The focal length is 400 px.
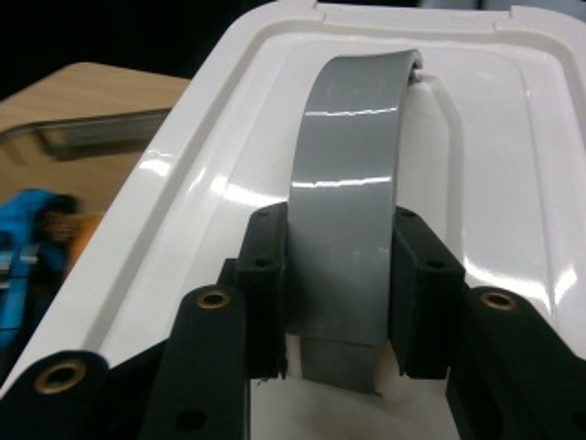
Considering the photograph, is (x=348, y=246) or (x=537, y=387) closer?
(x=537, y=387)

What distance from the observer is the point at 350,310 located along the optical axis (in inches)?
3.73

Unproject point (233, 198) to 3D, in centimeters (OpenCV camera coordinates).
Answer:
(-2.7, -1.0, 18.0)

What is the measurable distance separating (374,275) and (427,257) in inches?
0.65

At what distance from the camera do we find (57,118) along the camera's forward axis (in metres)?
0.54

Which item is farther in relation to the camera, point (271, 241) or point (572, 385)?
point (271, 241)

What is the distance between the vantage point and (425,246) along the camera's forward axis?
0.275 ft

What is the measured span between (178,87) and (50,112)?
7.11 inches

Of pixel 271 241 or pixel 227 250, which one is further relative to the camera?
pixel 227 250

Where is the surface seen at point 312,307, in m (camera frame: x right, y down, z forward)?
(0.005, 0.021, 0.098)

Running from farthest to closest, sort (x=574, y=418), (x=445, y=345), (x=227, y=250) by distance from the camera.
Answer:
1. (x=227, y=250)
2. (x=445, y=345)
3. (x=574, y=418)

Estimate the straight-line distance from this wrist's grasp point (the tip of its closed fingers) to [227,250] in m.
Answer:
0.06

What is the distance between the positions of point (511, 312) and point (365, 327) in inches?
1.34

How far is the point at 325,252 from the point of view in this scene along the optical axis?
0.10m

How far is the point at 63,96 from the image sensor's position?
58.9cm

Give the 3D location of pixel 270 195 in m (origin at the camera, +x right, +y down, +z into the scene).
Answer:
(-0.010, -0.011, 0.180)

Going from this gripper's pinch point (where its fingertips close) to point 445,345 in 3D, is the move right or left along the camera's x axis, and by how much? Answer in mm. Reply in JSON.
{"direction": "right", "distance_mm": 22}

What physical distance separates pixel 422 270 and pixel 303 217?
0.117 feet

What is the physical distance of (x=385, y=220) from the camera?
9.4cm

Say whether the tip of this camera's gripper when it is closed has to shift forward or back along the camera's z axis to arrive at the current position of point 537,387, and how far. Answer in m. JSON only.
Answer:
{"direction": "back", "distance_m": 0.060}

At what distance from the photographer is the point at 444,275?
0.07m

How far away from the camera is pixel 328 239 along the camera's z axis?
0.317 ft

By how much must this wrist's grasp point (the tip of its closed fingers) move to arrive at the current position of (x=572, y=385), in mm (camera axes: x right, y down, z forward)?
(29, 16, -59)

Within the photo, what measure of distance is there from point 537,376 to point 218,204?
0.14 metres

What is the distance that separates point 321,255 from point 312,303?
1.2cm

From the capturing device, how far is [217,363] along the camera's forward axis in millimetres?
56

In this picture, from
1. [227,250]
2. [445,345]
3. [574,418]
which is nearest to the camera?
[574,418]
